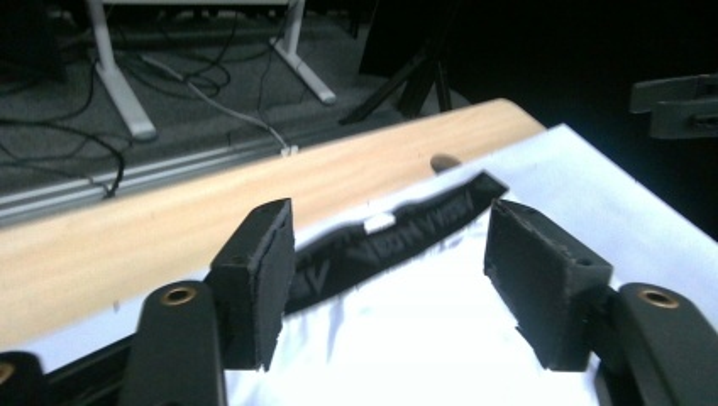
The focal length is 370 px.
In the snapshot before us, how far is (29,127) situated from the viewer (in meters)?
1.126

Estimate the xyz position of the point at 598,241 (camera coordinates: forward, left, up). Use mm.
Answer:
(398, -261, -41)

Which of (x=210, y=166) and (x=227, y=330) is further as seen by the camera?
(x=210, y=166)

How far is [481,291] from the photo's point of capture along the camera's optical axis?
30.5cm

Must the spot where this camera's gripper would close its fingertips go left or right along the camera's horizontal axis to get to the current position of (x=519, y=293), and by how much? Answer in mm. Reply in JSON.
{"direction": "right", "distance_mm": 29}

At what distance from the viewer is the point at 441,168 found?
0.436 meters

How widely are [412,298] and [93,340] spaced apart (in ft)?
0.670

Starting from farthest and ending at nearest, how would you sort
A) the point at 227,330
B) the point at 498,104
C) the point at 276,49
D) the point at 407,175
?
the point at 276,49 > the point at 498,104 > the point at 407,175 > the point at 227,330

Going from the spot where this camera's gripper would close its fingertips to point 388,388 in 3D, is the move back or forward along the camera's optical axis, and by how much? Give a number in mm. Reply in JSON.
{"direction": "forward", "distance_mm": 119}

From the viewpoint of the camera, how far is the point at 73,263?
24.9 centimetres

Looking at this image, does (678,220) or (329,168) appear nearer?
(329,168)

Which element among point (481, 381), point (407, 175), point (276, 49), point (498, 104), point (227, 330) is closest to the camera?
point (227, 330)

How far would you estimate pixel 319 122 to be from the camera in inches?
60.83

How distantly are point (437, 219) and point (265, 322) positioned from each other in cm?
27.6

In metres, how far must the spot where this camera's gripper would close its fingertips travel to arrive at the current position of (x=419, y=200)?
0.245

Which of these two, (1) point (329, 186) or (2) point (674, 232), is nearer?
(1) point (329, 186)

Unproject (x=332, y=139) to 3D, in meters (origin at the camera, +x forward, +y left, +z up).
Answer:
(1.500, 0.108, 0.260)

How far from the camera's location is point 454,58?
5.383 ft

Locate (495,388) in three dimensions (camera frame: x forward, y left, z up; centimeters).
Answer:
(25.0, -9.3, -12.7)

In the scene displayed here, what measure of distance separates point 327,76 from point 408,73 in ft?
1.500

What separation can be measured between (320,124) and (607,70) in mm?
1010

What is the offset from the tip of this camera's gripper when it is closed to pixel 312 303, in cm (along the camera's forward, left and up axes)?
(14.1, 4.2, -6.2)

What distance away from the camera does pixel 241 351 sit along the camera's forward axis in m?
0.073

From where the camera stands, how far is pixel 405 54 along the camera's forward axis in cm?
160.2

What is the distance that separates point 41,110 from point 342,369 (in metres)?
1.446

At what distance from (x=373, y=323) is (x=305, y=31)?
2086 millimetres

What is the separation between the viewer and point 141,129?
1201mm
